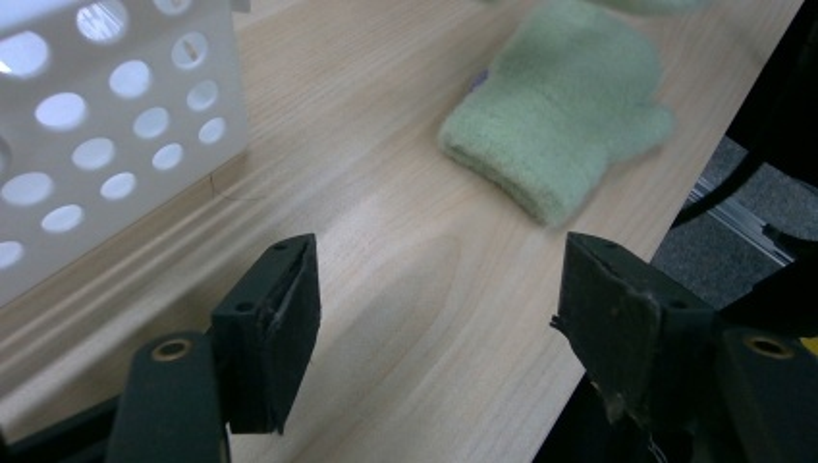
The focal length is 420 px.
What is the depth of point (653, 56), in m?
0.19
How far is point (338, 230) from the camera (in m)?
0.14
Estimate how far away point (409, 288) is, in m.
0.14
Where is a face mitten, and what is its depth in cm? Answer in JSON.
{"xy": [560, 114], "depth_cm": 16.5}
